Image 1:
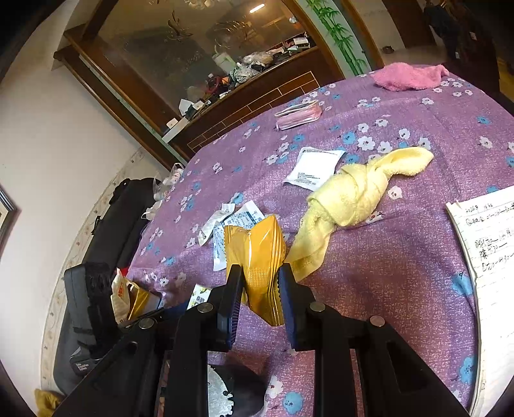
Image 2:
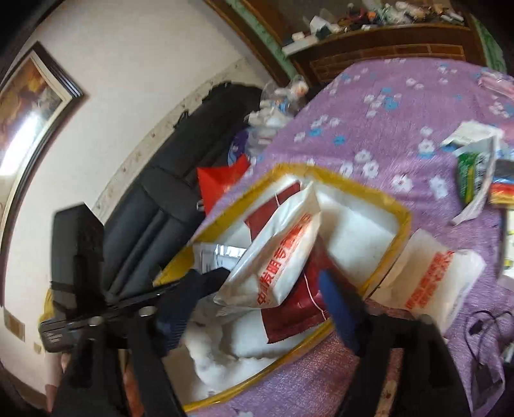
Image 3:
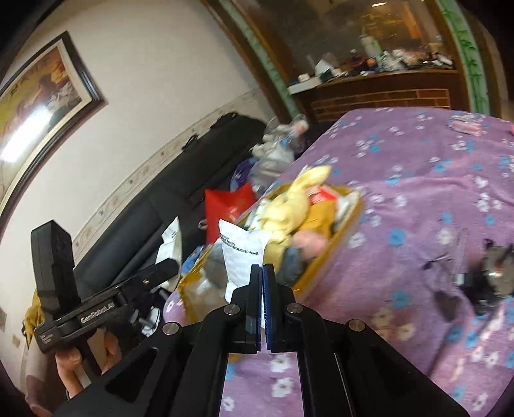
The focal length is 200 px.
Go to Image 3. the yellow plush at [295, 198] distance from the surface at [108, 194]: 1.30 meters
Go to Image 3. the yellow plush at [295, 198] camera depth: 0.25 meters
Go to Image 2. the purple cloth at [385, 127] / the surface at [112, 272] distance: 1.31 meters
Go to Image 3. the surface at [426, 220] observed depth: 0.21 meters
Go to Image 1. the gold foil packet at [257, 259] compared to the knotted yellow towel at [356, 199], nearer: the gold foil packet
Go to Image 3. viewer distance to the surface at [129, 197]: 1.10 meters
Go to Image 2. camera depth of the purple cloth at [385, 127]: 0.22 meters
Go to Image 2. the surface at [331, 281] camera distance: 0.10 meters
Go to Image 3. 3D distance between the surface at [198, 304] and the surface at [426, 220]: 0.36 meters
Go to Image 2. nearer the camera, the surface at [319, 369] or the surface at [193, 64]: the surface at [319, 369]
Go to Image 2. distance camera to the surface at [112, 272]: 0.88 meters
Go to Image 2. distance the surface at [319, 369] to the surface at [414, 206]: 0.16 meters
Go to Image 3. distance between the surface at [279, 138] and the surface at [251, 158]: 0.22 meters
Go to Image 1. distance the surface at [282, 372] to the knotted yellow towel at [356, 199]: 0.15 meters
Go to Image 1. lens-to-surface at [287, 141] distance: 0.35 meters
